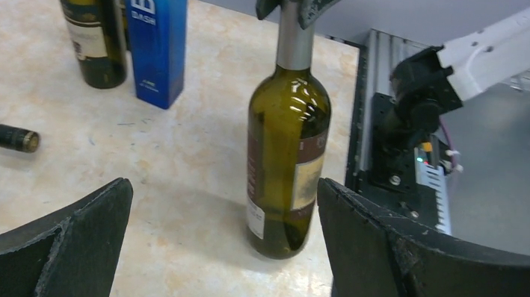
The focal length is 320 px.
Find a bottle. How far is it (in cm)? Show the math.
Position in the image: (288, 106)
Opposite edges: (248, 114), (330, 116)
Size in the image = sqrt((330 - 248)^2 + (116 - 114)^2) = 82 px
Actual size: about 6.9 cm
Distance = focal length * actual size / size in the image = 320 * 6.9 / 82 = 26.9 cm
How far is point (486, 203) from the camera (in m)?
0.47
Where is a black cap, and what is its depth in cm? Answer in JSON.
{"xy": [13, 138], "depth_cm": 39.2}
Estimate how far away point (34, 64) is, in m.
0.53
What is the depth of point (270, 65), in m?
0.60
